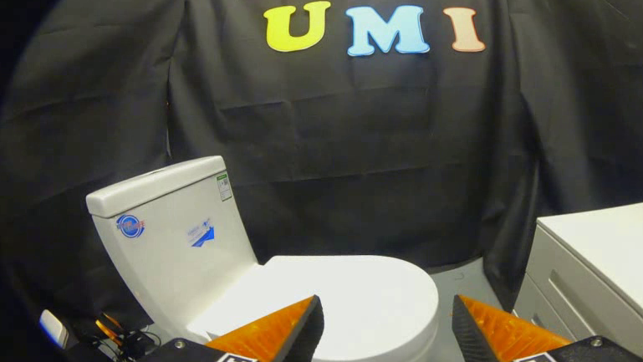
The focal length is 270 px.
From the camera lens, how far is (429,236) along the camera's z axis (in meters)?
1.196

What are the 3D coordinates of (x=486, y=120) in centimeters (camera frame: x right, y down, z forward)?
(73.1, -32.4, 103.0)

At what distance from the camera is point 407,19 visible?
3.305 ft

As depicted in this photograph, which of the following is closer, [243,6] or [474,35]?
[474,35]

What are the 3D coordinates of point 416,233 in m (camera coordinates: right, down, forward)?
(0.444, 0.292, 1.203)

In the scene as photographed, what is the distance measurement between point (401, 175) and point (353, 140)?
0.916ft

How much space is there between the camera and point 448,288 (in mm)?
1054

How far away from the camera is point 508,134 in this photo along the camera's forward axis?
966 millimetres

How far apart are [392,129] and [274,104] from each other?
558 millimetres

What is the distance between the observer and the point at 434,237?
3.916ft

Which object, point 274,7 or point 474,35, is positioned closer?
point 474,35

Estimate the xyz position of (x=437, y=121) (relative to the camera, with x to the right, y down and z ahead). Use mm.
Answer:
(501, -306, 1083)

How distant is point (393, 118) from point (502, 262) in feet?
3.185

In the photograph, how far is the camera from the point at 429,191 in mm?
1147

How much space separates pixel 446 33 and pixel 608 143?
2.986 ft

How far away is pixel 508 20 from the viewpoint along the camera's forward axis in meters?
0.836

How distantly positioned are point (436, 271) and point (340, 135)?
91.1 cm

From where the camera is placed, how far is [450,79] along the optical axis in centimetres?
102.8

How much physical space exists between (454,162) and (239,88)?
1.101 meters

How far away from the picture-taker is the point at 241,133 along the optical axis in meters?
1.243
